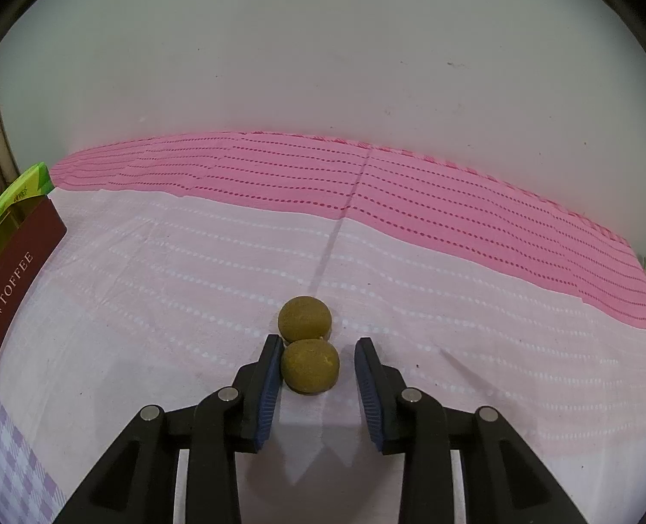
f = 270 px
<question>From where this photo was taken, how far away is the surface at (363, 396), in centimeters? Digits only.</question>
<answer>9.6</answer>
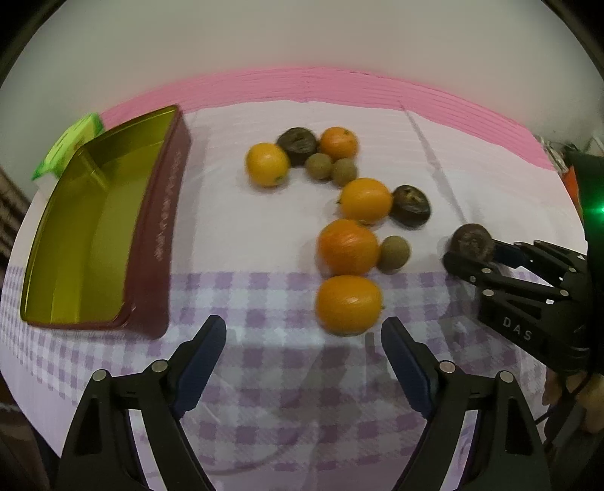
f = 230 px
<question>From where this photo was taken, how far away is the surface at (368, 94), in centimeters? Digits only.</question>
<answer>29.5</answer>
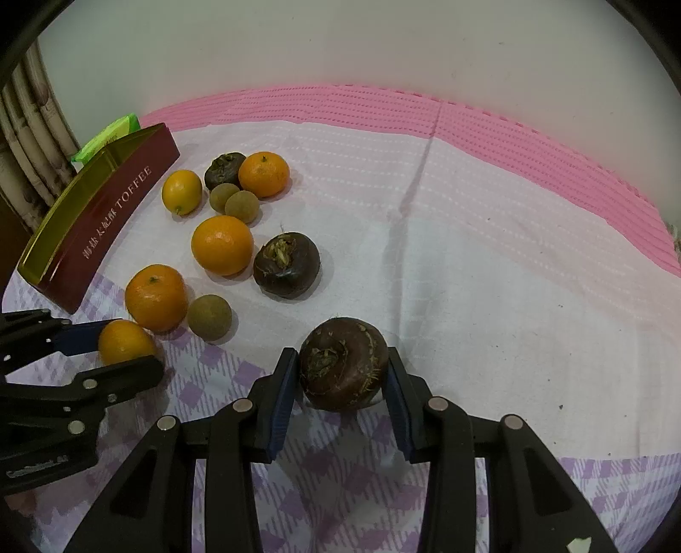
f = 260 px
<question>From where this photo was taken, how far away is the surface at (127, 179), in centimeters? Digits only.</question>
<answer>18.7</answer>
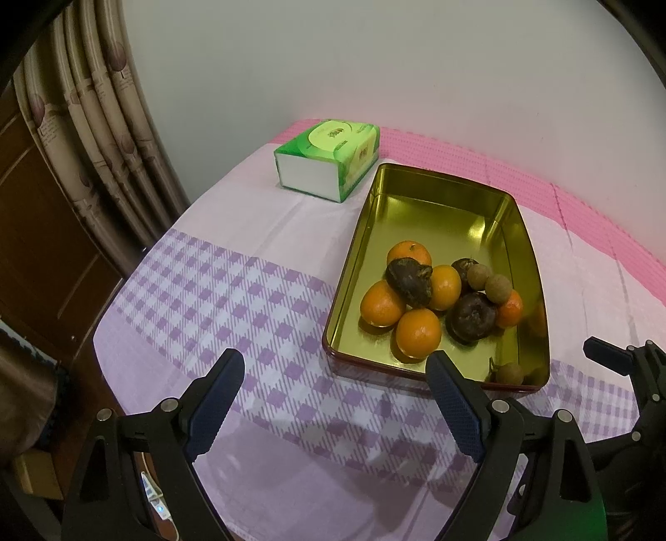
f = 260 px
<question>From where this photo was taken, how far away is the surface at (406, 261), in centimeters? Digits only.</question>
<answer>18.8</answer>
